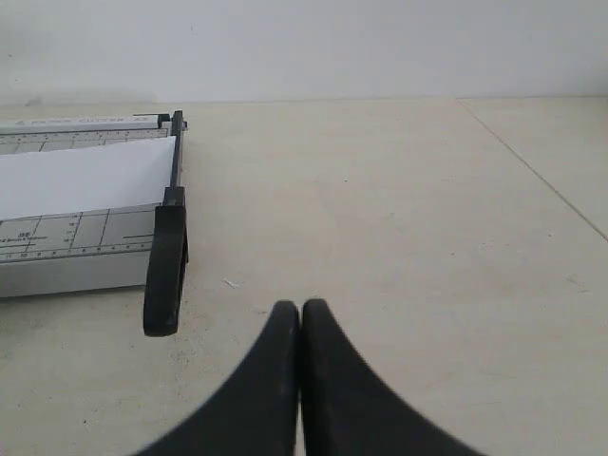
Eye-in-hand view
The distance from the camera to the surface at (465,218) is 457 millimeters.
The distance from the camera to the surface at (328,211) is 459 millimeters.
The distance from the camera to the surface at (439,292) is 375 millimeters.
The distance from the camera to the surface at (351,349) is 90 millimeters.
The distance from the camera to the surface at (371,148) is 567 millimeters.
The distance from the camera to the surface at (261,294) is 366 millimeters.
